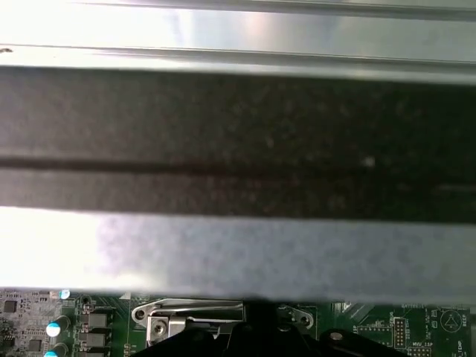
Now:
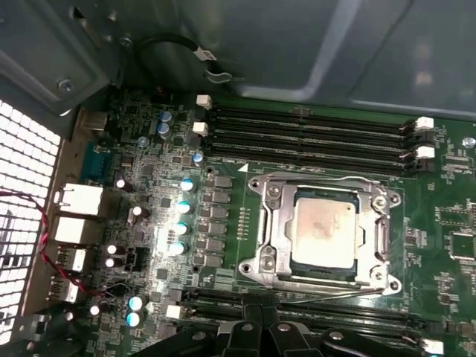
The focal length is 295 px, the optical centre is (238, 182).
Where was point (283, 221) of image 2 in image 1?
out of view
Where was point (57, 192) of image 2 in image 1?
out of view
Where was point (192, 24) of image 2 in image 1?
out of view
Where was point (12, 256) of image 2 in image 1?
out of view
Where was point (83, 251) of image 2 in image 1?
out of view
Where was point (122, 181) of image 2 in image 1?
out of view
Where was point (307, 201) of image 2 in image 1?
hidden
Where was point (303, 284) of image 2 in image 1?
out of view
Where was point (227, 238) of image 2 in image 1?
out of view
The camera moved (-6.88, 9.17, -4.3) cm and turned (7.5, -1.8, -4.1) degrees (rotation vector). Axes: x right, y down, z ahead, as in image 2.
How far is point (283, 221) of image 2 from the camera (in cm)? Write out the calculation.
Match in image 1: out of view, so can't triangulate
Estimated depth ≈ 18.9 cm
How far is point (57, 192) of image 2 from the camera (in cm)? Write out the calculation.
Match in image 1: out of view, so can't triangulate
Estimated depth ≈ 17.0 cm
